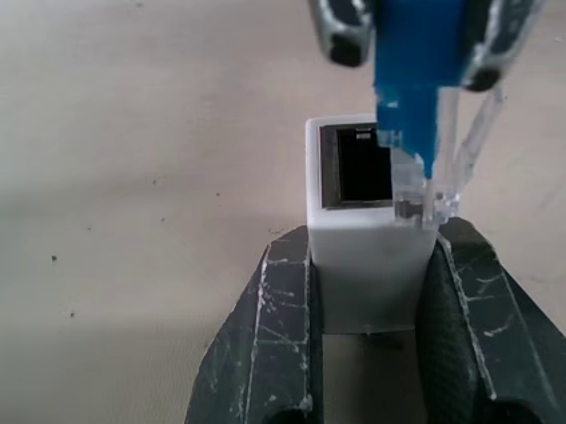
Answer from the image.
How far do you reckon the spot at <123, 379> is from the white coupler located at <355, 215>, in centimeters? It's about 4.7 centimeters.
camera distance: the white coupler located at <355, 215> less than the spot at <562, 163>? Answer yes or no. yes
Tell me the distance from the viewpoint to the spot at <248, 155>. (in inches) Roughly 4.5 inches from the viewpoint.
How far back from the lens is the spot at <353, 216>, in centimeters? Its depth is about 7.4 centimeters.
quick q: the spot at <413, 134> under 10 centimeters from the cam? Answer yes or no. yes
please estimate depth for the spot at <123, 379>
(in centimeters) The depth is 8.8 centimeters.
